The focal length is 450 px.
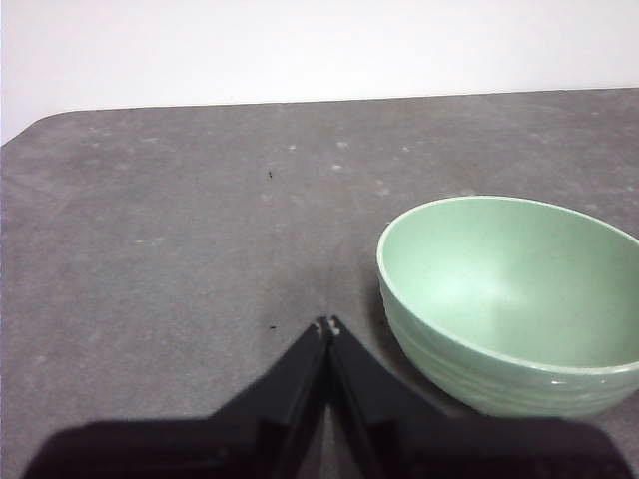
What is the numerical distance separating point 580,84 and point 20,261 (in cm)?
86.6

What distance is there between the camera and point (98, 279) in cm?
35.5

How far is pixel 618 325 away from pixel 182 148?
52.0 centimetres

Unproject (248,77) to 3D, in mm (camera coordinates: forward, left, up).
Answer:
(733, 127, 263)

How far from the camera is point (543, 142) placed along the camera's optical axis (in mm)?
592

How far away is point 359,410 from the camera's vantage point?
8.1cm

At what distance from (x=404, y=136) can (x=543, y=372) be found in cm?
48.5

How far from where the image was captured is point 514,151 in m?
0.57

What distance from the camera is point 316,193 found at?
478 millimetres

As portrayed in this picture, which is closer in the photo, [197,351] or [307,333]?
[307,333]

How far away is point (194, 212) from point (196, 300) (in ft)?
0.46

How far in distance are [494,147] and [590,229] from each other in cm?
32.8

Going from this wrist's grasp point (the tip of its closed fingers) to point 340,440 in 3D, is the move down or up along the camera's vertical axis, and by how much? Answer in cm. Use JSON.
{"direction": "down", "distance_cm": 1.8}

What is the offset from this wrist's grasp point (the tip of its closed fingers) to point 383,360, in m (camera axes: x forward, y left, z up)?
(0.152, -0.036, -0.049)

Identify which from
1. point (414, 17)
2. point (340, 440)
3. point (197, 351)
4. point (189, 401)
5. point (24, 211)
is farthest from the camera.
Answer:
point (414, 17)

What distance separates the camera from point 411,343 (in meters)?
0.23

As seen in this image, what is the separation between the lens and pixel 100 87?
715 mm

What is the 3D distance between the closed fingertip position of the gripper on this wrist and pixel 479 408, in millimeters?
120

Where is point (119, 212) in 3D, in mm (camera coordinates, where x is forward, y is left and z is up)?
(448, 204, 28)

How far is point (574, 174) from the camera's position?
1.664 feet

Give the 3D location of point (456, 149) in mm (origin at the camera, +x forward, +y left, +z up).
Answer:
(578, -165, 116)

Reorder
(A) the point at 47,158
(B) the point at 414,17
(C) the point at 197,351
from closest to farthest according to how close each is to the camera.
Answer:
1. (C) the point at 197,351
2. (A) the point at 47,158
3. (B) the point at 414,17

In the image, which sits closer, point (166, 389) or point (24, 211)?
point (166, 389)

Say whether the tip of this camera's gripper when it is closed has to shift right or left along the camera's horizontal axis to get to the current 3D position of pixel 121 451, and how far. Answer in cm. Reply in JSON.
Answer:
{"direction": "left", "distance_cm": 2.4}

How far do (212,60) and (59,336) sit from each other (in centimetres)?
53.6

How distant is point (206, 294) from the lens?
0.34m

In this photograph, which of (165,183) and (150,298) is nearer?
(150,298)
